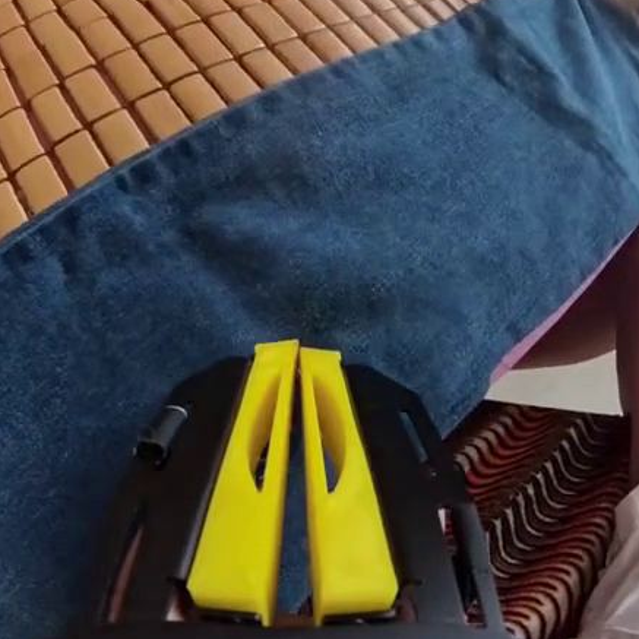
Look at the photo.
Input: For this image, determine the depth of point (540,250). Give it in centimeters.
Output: Roughly 25.3 centimeters
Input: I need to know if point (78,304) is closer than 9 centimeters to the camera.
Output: No
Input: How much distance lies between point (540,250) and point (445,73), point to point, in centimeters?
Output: Roughly 14.1 centimeters
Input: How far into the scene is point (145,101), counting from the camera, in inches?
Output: Roughly 8.5 inches
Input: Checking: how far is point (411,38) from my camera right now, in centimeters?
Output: Roughly 25.7 centimeters
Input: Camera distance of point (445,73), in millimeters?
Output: Roughly 259 millimeters
